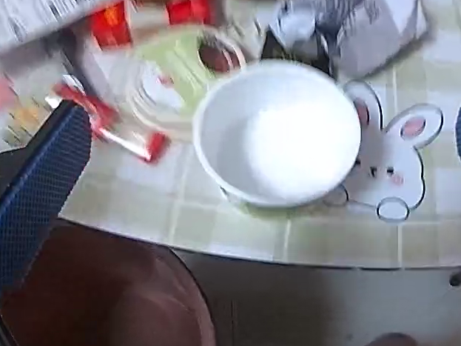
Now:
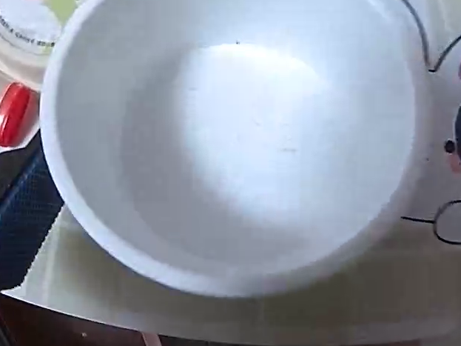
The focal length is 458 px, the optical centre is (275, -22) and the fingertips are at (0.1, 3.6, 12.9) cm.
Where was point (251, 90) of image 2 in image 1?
[282, 135]
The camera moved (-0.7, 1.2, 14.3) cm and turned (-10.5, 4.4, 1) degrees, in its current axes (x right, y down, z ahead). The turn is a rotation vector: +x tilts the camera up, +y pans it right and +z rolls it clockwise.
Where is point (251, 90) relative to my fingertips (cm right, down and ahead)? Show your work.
Match in image 1: (282, 135)
Lens distortion: too large to triangulate
Depth by eye: about 12.7 cm
Right of the camera = (x - centre x) * depth / focal length = (251 - 275) * 12.7 / 458 = -0.7 cm
Down from the camera = (y - centre y) * depth / focal length = (90 - (-22)) * 12.7 / 458 = 3.1 cm
From the fingertips = (right, down, depth) - fingertips = (-0.7, 3.1, 12.7) - (0.1, 3.6, 12.9) = (-0.8, -0.5, -0.2) cm
Between the fingers? yes
